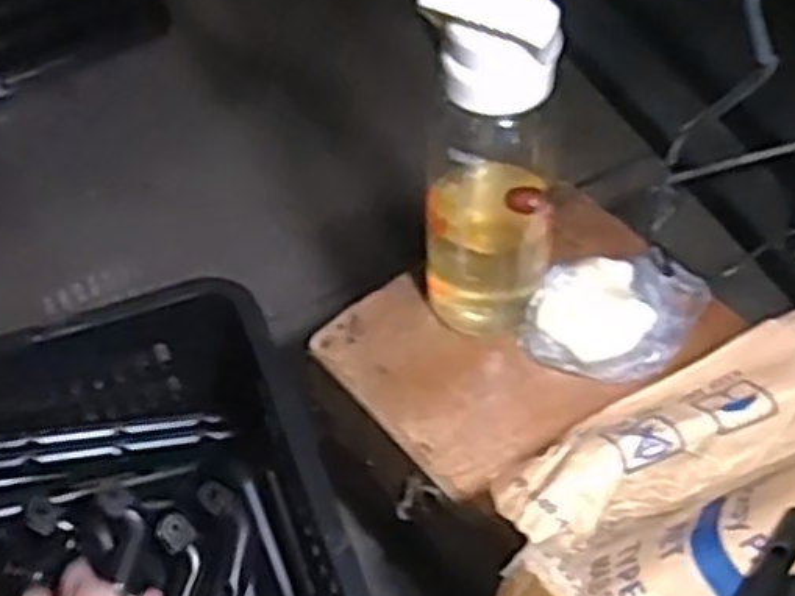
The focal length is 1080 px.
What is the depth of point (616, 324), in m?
0.78
